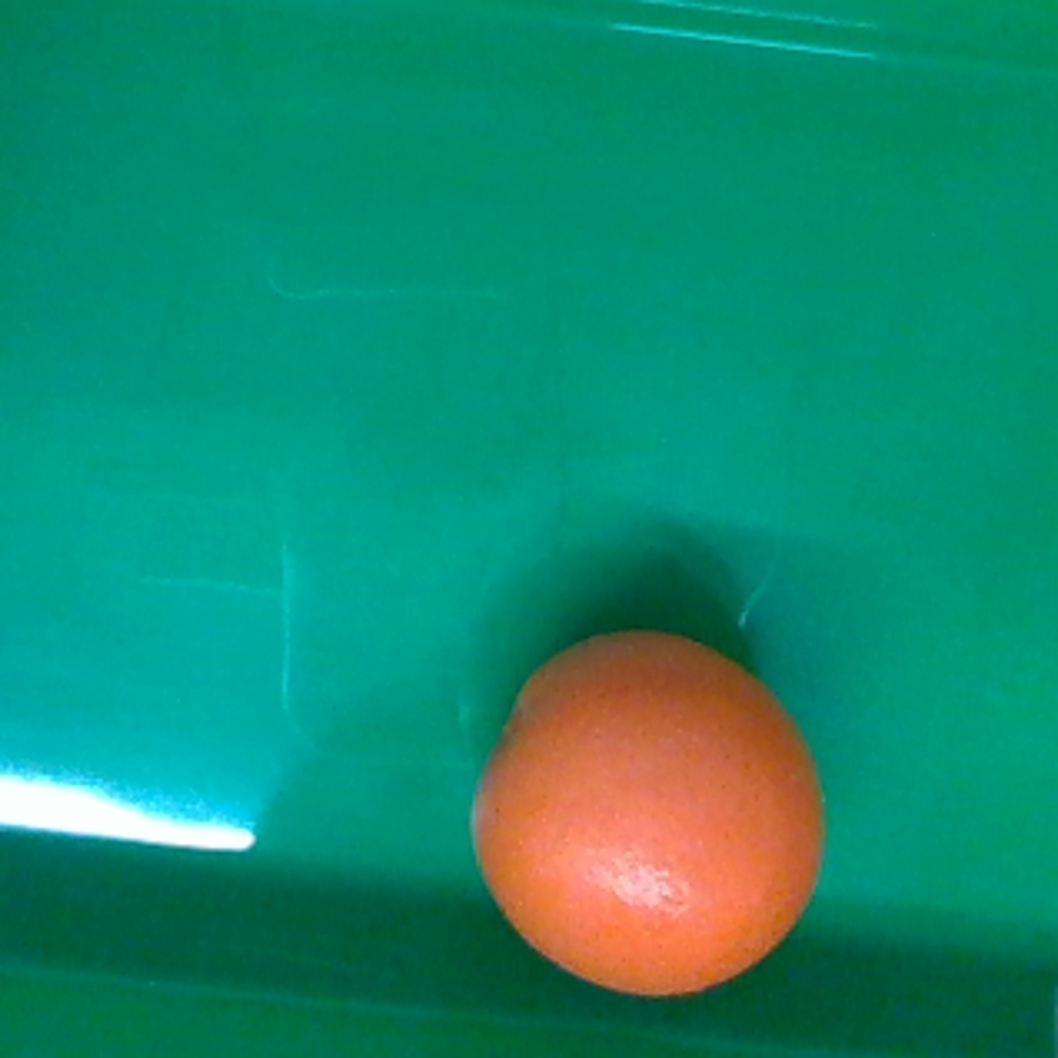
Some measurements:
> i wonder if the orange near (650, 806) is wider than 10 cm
Nope
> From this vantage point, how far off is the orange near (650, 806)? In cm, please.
About 39.4 cm.
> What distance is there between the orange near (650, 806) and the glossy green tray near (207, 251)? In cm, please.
Roughly 15.0 cm.
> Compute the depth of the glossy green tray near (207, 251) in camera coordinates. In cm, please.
I'd say 44.3 cm.
